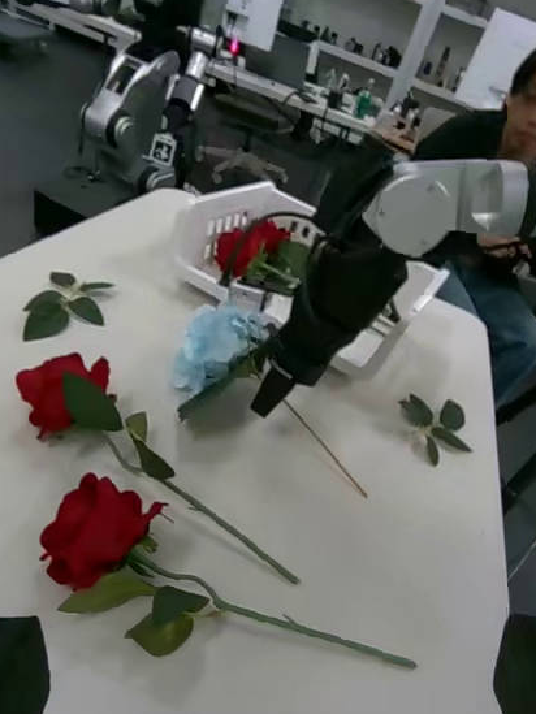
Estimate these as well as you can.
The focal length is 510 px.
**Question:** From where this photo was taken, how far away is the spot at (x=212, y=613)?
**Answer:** Looks like 39.6 cm.

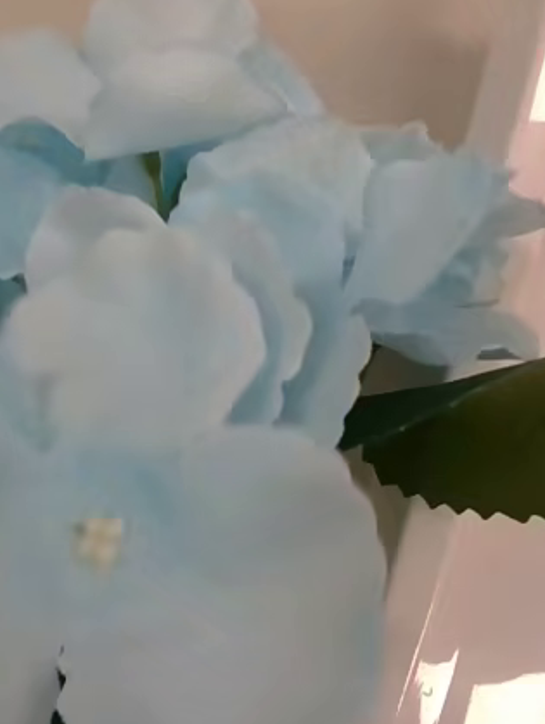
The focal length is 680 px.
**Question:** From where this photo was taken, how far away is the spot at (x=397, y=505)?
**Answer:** Looks like 17.8 cm.

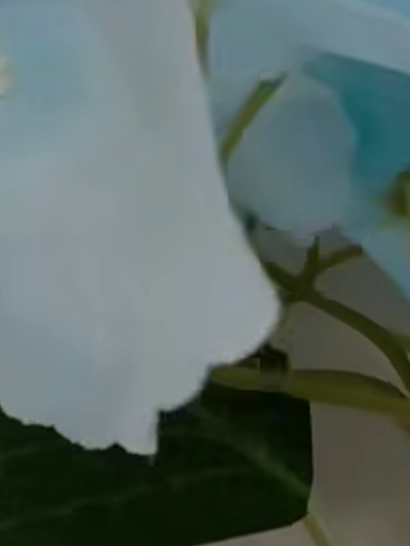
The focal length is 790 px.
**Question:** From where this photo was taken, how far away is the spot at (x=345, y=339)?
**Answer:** Looks like 11.9 cm.

